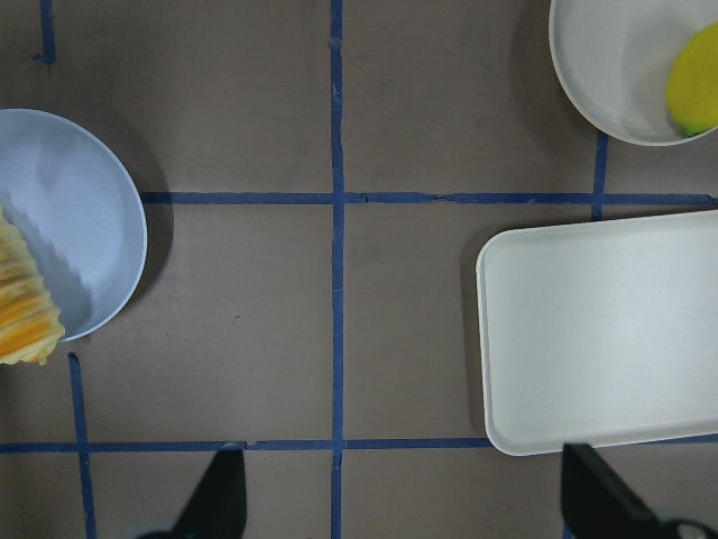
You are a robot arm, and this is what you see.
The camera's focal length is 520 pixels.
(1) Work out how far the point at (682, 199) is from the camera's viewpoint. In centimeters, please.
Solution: 48.2
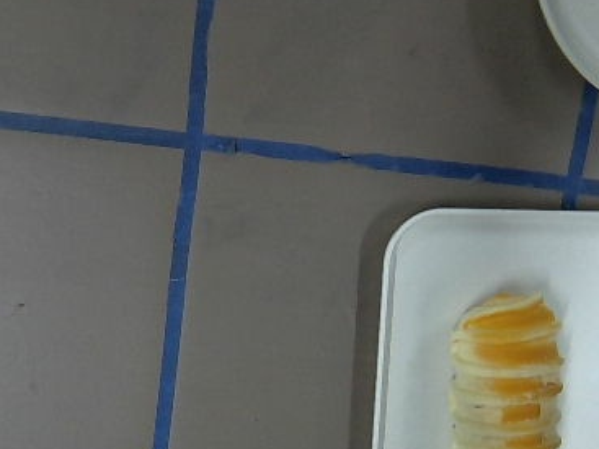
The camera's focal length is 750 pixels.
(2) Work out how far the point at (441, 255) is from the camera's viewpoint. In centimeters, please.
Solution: 48.3
